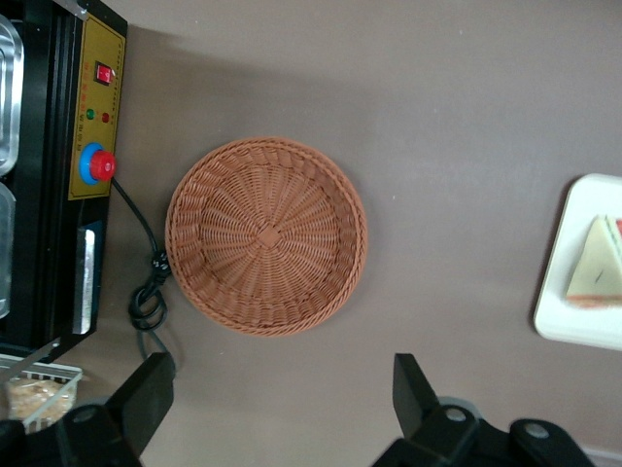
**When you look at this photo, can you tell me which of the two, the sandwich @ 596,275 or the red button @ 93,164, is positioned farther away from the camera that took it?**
the sandwich

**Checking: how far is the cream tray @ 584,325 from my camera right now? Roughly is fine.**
approx. 61 centimeters

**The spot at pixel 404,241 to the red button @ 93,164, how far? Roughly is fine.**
approx. 46 centimeters

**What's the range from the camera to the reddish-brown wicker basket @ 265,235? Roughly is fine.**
approx. 58 centimeters

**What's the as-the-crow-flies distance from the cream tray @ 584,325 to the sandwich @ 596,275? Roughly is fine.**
approx. 9 centimeters

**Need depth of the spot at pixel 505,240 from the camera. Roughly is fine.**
approx. 59 centimeters

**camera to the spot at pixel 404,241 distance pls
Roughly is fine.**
approx. 60 centimeters

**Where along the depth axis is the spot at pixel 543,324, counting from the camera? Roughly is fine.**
approx. 61 centimeters

